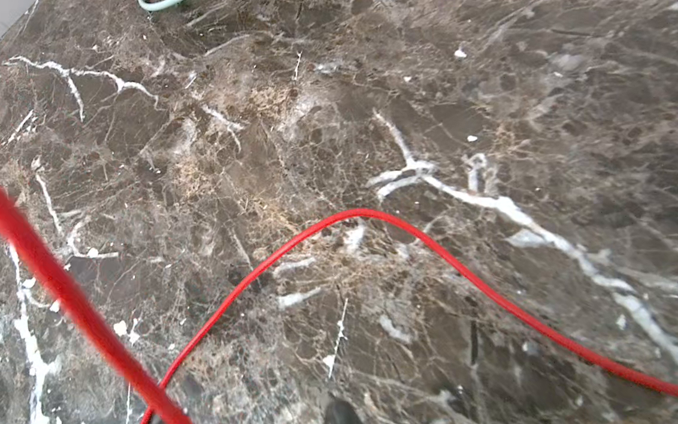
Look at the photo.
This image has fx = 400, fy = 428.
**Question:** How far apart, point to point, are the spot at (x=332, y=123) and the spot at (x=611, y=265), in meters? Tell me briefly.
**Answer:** Roughly 0.15 metres in a straight line.

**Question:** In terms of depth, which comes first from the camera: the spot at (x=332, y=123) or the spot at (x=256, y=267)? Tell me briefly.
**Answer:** The spot at (x=256, y=267) is nearer the lens.

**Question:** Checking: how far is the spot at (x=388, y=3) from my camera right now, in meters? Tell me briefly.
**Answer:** Looks like 0.29 metres.

